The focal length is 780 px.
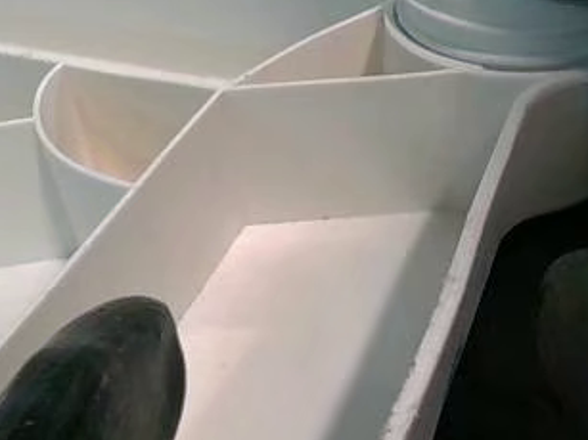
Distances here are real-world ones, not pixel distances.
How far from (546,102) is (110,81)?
9.9 cm

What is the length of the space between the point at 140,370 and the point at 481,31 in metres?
0.108

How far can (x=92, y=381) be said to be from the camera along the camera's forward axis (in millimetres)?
75

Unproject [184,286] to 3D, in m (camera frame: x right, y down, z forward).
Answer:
(-0.022, 0.014, 0.159)

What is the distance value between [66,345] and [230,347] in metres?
0.070

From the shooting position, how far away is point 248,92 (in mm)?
197

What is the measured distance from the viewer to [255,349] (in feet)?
0.491

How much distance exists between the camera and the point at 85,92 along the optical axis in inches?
7.31

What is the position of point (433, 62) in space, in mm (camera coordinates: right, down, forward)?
(30, -34, 167)

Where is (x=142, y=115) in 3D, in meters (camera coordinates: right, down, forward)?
(-0.036, -0.025, 0.185)

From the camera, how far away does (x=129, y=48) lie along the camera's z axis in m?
0.218

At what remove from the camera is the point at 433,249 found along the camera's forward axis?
161mm

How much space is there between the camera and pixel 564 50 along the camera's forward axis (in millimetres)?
157

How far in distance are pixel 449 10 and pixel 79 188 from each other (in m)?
0.088

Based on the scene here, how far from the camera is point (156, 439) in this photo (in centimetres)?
8.9

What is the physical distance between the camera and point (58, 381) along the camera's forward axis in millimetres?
73
